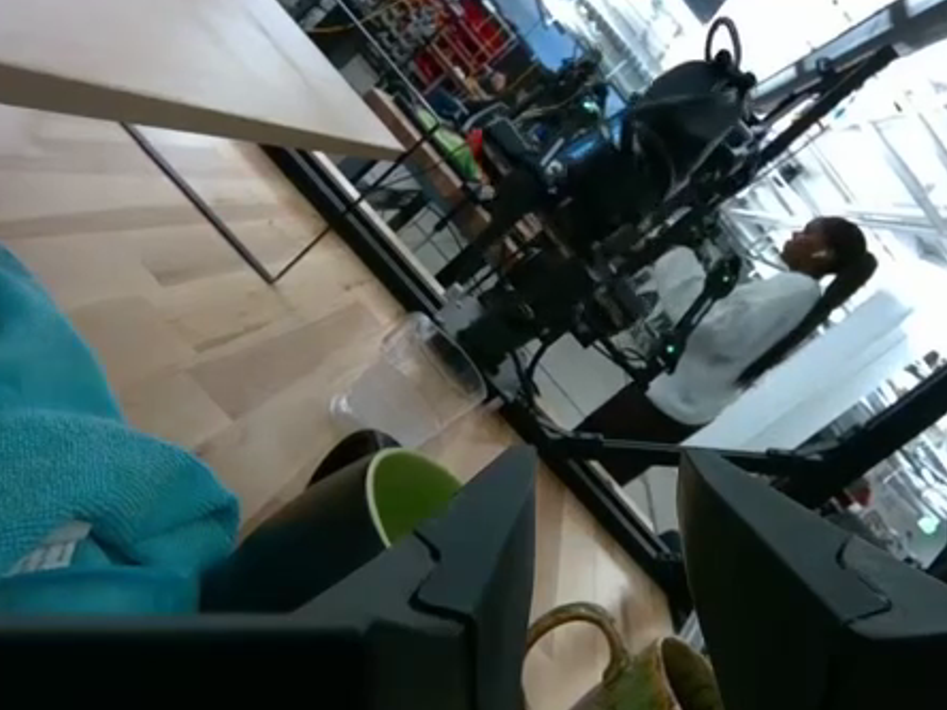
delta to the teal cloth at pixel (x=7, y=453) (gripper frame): left 186mm, then down 47mm, then forward 99mm
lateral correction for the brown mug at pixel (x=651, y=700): right
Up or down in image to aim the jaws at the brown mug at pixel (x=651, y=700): down
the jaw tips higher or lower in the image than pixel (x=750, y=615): higher
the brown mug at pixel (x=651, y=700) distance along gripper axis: 154mm
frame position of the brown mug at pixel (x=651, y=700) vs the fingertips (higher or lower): lower
